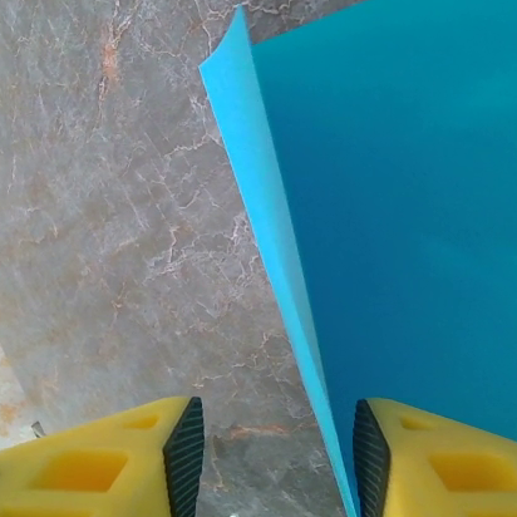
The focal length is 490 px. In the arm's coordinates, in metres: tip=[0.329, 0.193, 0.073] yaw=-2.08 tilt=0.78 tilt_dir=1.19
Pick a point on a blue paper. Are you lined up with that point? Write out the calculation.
Blue paper: pixel (390, 129)
Spot straight below the gripper: (420, 297)
Gap right in the picture ≈ -0.014 m
Gap up in the picture ≈ 0.040 m
Picture right, in the arm's axes = (cos(yaw), sin(yaw)) = (cos(-2.08), sin(-2.08)) = (-0.487, -0.873)
Picture up, in the arm's axes = (-sin(yaw), cos(yaw)) = (0.873, -0.487)
Move = gap right · picture right + gap up · picture up = -0.014 · (-0.487, -0.873) + 0.040 · (0.873, -0.487) = (0.042, -0.007) m
Target = tip + move = (0.329, 0.193) + (0.042, -0.007) = (0.371, 0.186) m
Length of the move = √(0.042² + (-0.007)²) = 0.043 m
Lined up (within 0.02 m)? 0.043 ≥ 0.02, so no
